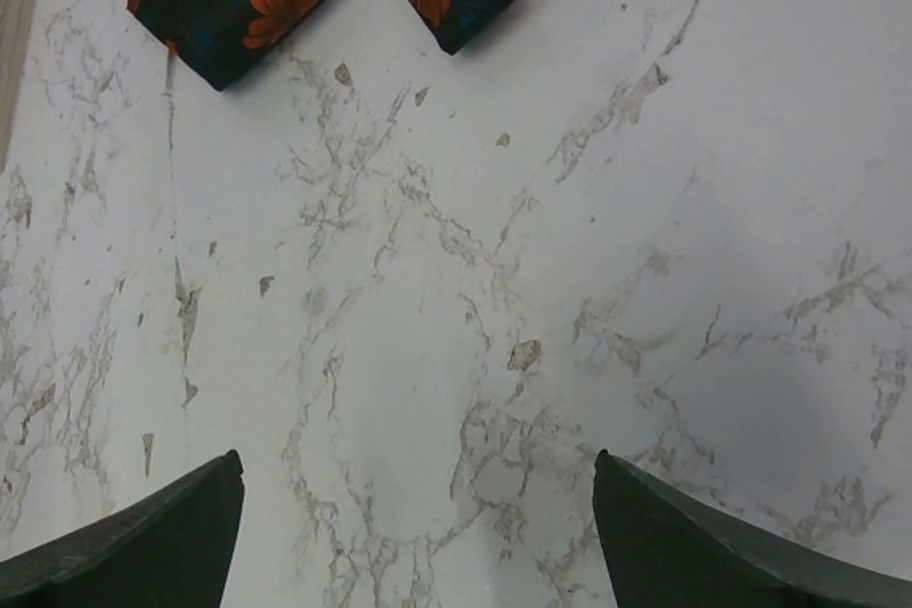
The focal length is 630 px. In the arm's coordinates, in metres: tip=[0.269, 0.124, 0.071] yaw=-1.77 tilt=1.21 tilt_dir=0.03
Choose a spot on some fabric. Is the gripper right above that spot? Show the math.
Fabric: pixel (220, 39)
Where the gripper would land: (513, 493)
Offset right in the image ≈ -0.114 m
Offset up in the image ≈ 0.206 m
Image right, in the arm's axes = (cos(yaw), sin(yaw)) = (cos(-1.77), sin(-1.77)) = (-0.198, -0.980)
Image up, in the arm's axes = (-sin(yaw), cos(yaw)) = (0.980, -0.198)
Move = offset right * image right + offset up * image up = -0.114 * (-0.198, -0.980) + 0.206 * (0.980, -0.198) = (0.224, 0.071) m
Target = tip + move = (0.269, 0.124) + (0.224, 0.071) = (0.493, 0.195) m
Length of the move = sqrt(0.224^2 + 0.071^2) = 0.235 m
Lined up (within 0.02 m)? 0.235 >= 0.02, so no
